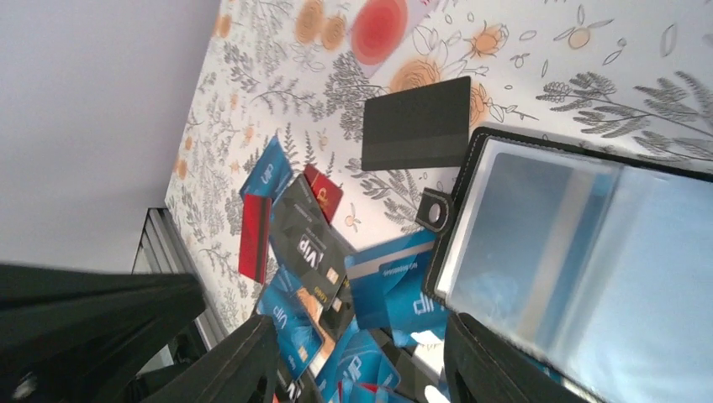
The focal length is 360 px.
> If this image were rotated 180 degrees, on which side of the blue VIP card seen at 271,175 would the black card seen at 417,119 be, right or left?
Left.
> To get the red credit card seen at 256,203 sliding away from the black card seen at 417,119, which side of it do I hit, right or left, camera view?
Right.
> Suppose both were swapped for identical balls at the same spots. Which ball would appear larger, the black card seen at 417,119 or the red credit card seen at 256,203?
The black card.
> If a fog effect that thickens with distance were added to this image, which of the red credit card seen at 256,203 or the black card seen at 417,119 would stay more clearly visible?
The black card.
